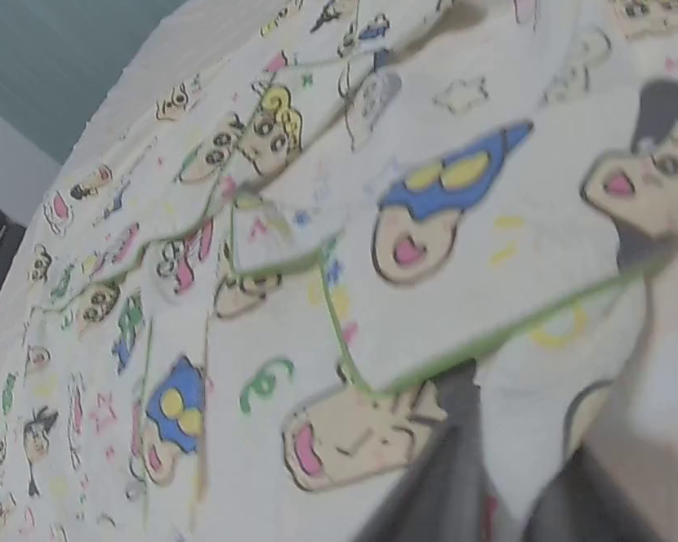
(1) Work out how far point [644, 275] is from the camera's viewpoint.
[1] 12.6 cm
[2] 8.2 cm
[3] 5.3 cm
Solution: [2] 8.2 cm
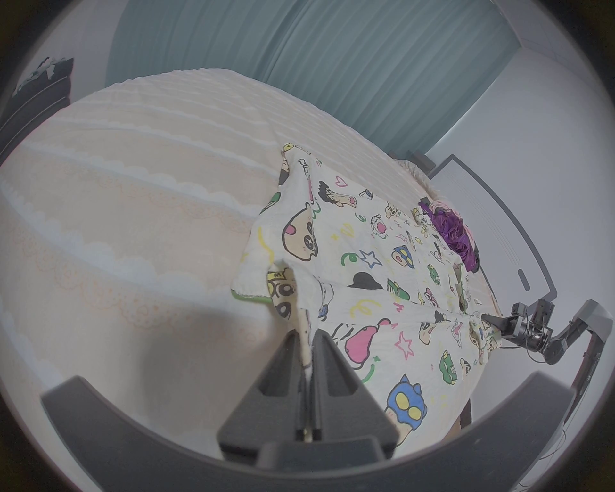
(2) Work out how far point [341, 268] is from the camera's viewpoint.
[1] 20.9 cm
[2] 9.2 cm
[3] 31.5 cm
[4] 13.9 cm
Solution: [4] 13.9 cm
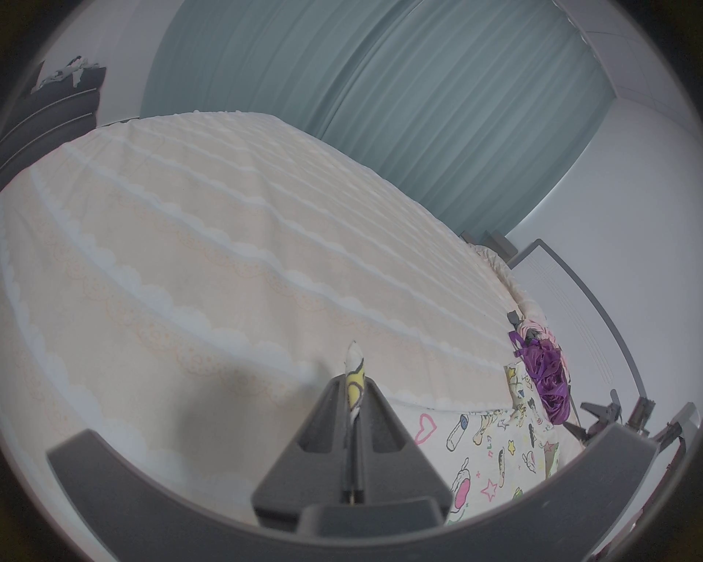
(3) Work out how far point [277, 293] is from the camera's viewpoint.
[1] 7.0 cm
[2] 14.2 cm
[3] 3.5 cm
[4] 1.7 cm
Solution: [2] 14.2 cm
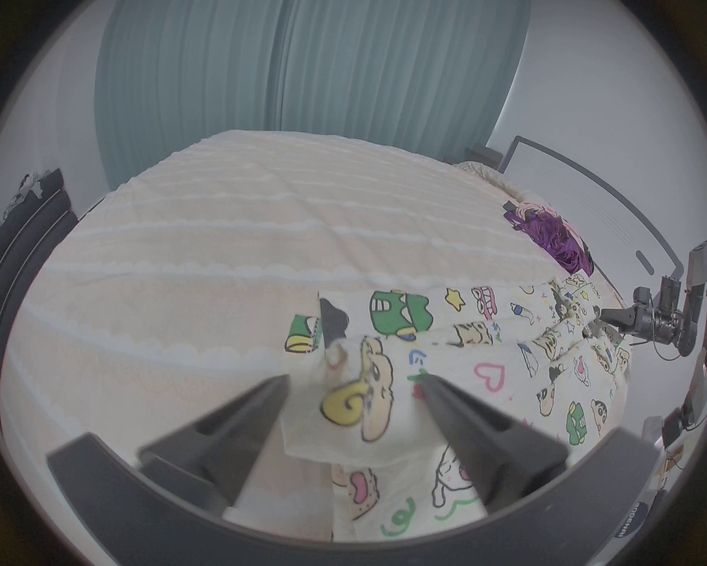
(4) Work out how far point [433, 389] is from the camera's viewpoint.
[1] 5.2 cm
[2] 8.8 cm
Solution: [2] 8.8 cm
